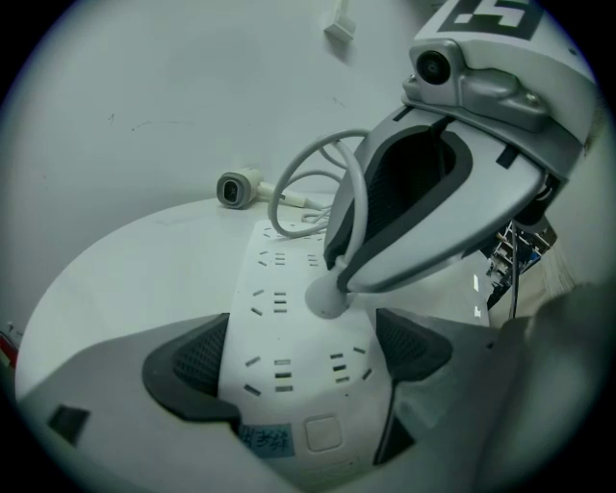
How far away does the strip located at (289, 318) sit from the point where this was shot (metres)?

Looks like 0.076 metres.

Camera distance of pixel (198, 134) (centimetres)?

Maybe 22.3 centimetres.

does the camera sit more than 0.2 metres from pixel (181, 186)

Yep.

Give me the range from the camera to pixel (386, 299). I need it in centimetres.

Approximately 13.6 centimetres.

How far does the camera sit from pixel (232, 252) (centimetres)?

Maybe 16.1 centimetres.

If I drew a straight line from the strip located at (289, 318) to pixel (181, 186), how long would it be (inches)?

They're about 14.8 inches apart.

